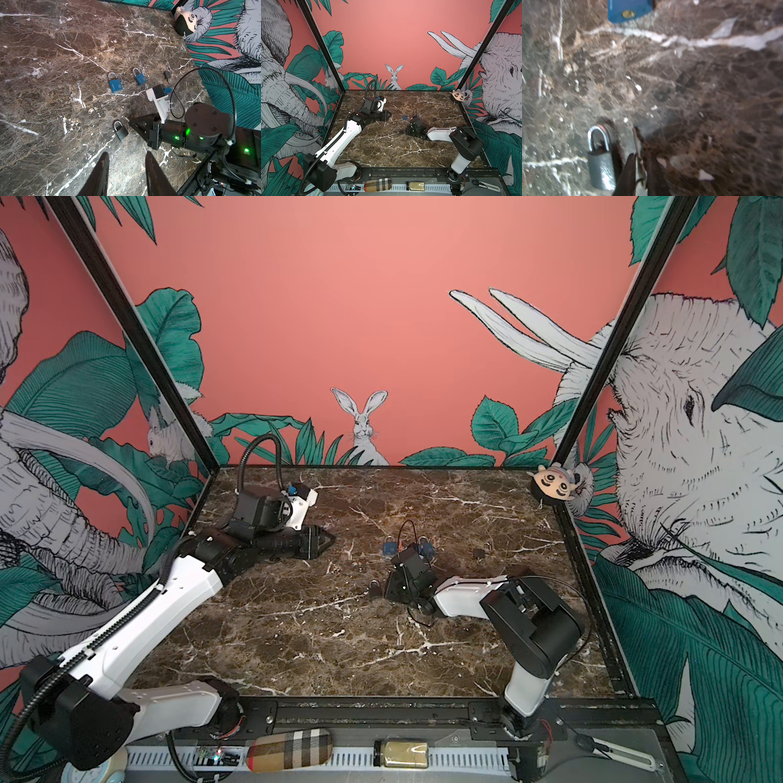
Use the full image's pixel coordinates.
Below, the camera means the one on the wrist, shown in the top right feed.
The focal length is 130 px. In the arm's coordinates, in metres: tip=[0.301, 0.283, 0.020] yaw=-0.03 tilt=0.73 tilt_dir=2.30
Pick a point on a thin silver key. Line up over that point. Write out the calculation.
Thin silver key: at (638, 146)
Going straight down, the gripper lands at: (643, 156)
Gap right in the picture ≈ -0.005 m
Gap up in the picture ≈ 0.007 m
Picture right, in the arm's axes = (cos(yaw), sin(yaw)) = (cos(-0.03), sin(-0.03)) = (1.000, -0.030)
Picture up, in the arm's axes = (-sin(yaw), cos(yaw)) = (0.030, 1.000)
Move = gap right × picture right + gap up × picture up = -0.005 × (1.000, -0.030) + 0.007 × (0.030, 1.000) = (-0.005, 0.007) m
Goal = tip + move = (0.301, 0.283) + (-0.005, 0.007) = (0.296, 0.290) m
Length of the move = √((-0.005)² + 0.007²) = 0.009 m
Lined up before moving (within 0.02 m)? 0.009 < 0.02, so yes
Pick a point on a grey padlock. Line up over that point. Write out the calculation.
Grey padlock: at (601, 170)
Going straight down, the gripper lands at: (643, 156)
Gap right in the picture ≈ -0.036 m
Gap up in the picture ≈ -0.014 m
Picture right, in the arm's axes = (cos(yaw), sin(yaw)) = (cos(-0.03), sin(-0.03)) = (1.000, -0.030)
Picture up, in the arm's axes = (-sin(yaw), cos(yaw)) = (0.030, 1.000)
Move = gap right × picture right + gap up × picture up = -0.036 × (1.000, -0.030) + (-0.014) × (0.030, 1.000) = (-0.036, -0.013) m
Goal = tip + move = (0.301, 0.283) + (-0.036, -0.013) = (0.265, 0.270) m
Length of the move = √((-0.036)² + (-0.013)²) = 0.038 m
Lined up before moving (within 0.02 m)? 0.038 ≥ 0.02, so no
